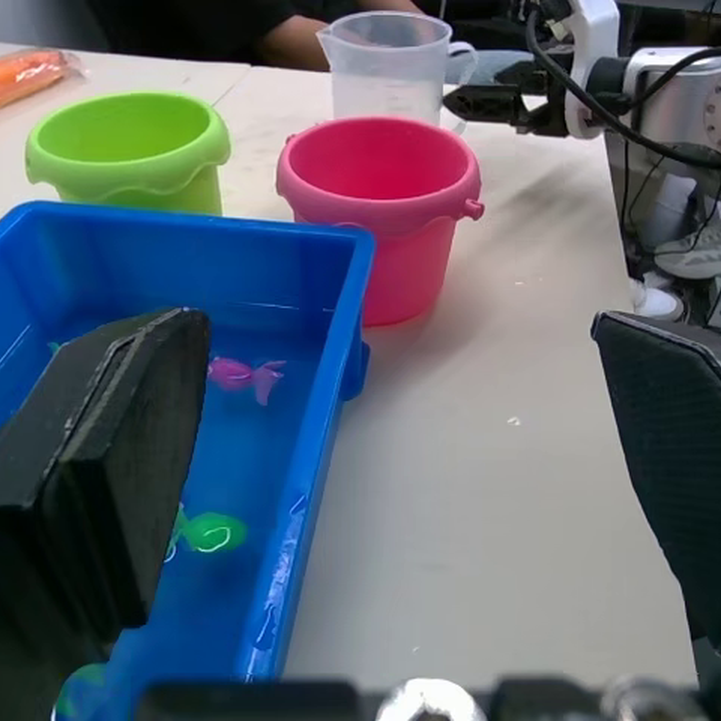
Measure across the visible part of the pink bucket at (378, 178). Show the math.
Physical size ≈ 12.1 cm
Endpoints: (341, 121), (444, 276)
Apparent size = √((444 - 341)² + (276 - 121)²) = 186 px
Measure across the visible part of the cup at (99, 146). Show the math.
Physical size ≈ 11.1 cm
Endpoints: (28, 141), (227, 156)
Apparent size = √((227 - 28)² + (156 - 141)²) = 200 px
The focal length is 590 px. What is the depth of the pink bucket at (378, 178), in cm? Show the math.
Depth = focal length × physical size / apparent size = 590 × 12.1 / 186 = 38.4 cm
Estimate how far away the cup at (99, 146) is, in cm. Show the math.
Depth = focal length × physical size / apparent size = 590 × 11.1 / 200 = 32.7 cm
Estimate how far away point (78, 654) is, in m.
0.065
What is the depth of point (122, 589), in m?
0.066
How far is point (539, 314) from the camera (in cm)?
38.2
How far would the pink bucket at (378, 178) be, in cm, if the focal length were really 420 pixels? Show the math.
Depth = focal length × physical size / apparent size = 420 × 12.1 / 186 = 27.3 cm
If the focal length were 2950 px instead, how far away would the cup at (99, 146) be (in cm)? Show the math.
Depth = focal length × physical size / apparent size = 2950 × 11.1 / 200 = 163.7 cm
